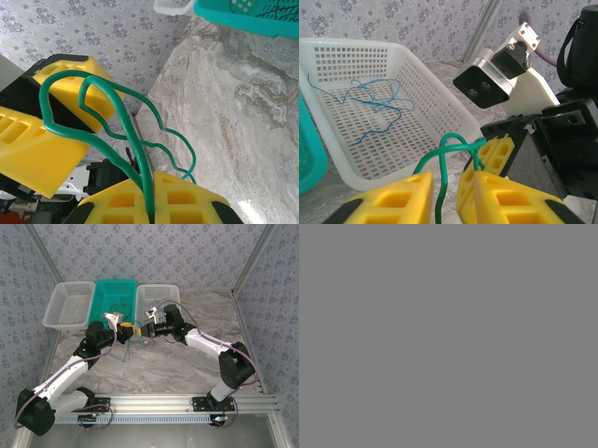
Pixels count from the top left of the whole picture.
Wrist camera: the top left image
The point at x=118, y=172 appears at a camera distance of 42cm.
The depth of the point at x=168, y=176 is 8cm.
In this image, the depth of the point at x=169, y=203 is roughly 7cm.
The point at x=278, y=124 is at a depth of 25cm.
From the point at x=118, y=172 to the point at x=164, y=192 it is 37cm.
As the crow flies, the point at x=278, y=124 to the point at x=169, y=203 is 25cm.
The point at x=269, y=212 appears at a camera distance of 23cm.
